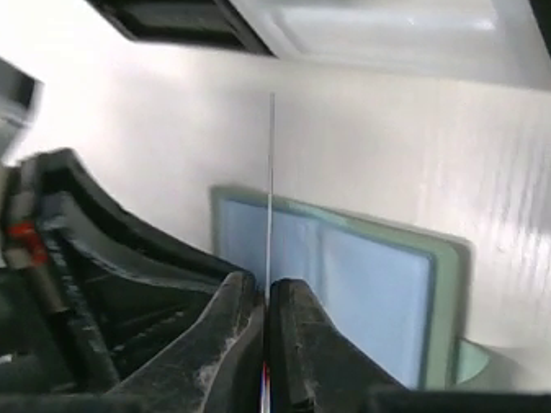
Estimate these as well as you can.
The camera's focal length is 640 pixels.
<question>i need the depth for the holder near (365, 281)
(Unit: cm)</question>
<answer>About 28.8 centimetres</answer>
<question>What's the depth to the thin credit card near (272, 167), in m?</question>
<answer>About 0.331 metres</answer>
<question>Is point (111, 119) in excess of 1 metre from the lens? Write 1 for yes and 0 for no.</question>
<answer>0</answer>
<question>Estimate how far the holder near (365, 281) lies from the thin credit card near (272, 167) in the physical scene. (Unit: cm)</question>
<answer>About 8.0 centimetres</answer>
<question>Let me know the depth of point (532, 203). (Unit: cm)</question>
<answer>About 23.2 centimetres</answer>
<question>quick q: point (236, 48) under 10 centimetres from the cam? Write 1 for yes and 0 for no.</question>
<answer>0</answer>
